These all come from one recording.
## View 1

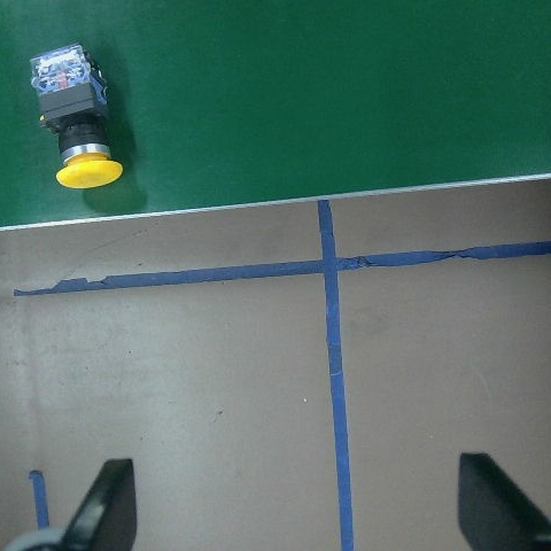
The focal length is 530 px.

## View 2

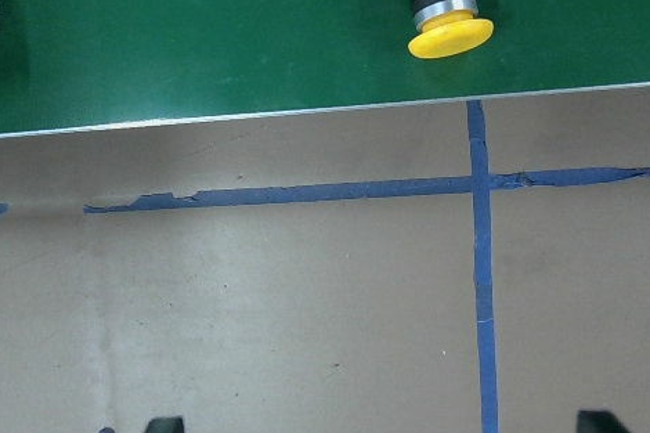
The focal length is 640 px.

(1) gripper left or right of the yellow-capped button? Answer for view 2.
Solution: left
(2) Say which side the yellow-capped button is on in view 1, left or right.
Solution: left
